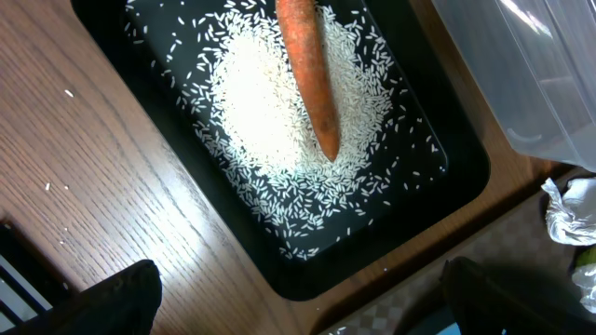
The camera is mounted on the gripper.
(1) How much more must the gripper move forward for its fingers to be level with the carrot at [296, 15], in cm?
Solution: Roughly 15.8 cm
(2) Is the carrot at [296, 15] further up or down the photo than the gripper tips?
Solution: Up
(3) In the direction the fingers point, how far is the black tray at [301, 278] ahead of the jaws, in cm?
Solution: Roughly 11.5 cm
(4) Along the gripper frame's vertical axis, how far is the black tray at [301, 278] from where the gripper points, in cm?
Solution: Down by 12.2 cm
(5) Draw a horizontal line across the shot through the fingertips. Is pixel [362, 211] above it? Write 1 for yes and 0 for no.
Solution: 1
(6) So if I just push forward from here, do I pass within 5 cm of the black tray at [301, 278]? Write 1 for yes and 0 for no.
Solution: 0
